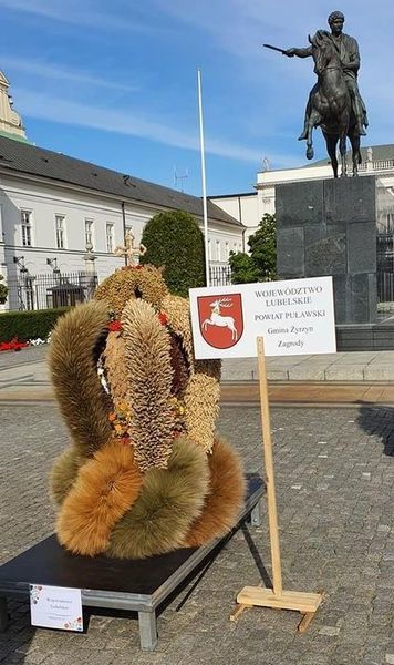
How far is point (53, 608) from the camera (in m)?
3.49
